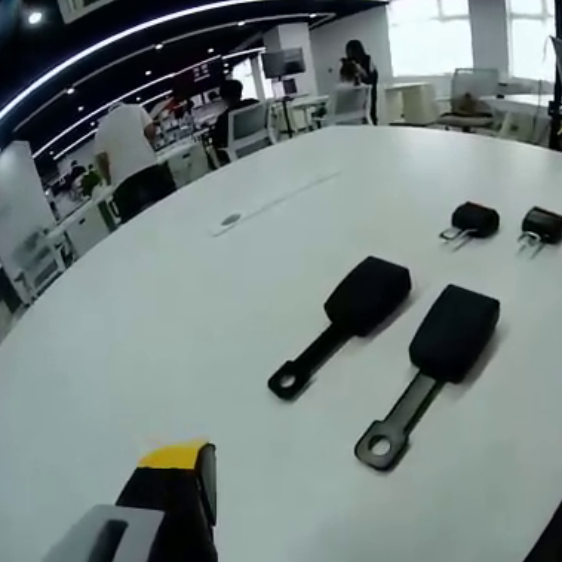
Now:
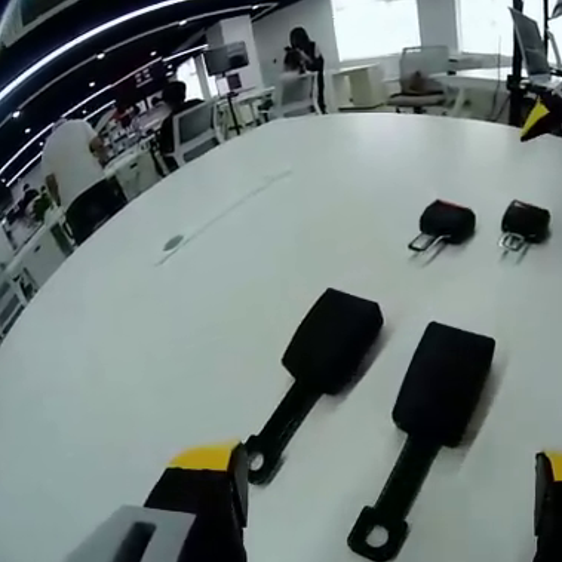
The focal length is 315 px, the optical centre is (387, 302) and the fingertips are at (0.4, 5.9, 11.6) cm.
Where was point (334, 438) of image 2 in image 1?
[358, 368]
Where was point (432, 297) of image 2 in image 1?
[455, 273]
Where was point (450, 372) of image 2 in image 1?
[460, 324]
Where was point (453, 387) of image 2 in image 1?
[461, 331]
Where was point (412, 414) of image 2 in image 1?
[425, 352]
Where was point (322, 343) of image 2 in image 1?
[358, 296]
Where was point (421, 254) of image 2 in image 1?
[450, 242]
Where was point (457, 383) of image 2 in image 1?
[466, 333]
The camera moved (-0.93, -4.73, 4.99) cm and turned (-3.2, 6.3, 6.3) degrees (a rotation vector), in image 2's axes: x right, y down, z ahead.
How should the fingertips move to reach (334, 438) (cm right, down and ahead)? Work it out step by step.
Same point in image 1: (358, 368)
Lens distortion: too large to triangulate
Depth by eye ≈ 19.2 cm
Right of the camera ≈ -3.5 cm
Down from the camera ≈ 8.9 cm
From the fingertips = (right, down, depth) − fingertips = (-3.5, 8.9, 19.2) − (0.4, 5.9, 11.6) = (-3.9, 3.0, 7.6) cm
Between the fingers? no
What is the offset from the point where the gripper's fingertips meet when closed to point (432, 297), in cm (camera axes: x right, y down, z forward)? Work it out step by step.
Same point in image 1: (455, 273)
Lens distortion: small
Without the rotation = (455, 273) rotated by (3.2, -6.3, -6.3) degrees = (415, 250)
Parallax in y = 250 − 297 = -47 px
Pixels from centre = 250 − 302 = -52 px
Depth = (focal length × move down − pixels from centre × move ahead) / parallax = (315 × (-4.73) − (-52) × 4.99) / (-47) = (-1489.95 − (-259.48)) / (-47) = -1230.47 / (-47) = 26.2 cm
Right of the camera = (x − centre x) × depth / focal length = (432 − 387) × 26.2 / 315 = 3.7 cm
Down from the camera = (y − centre y) × depth / focal length = (297 − 302) × 26.2 / 315 = -0.4 cm
From the fingertips = (right, down, depth) − fingertips = (3.7, -0.4, 26.2) − (0.4, 5.9, 11.6) = (3.3, -6.3, 14.6) cm
Between the fingers? no
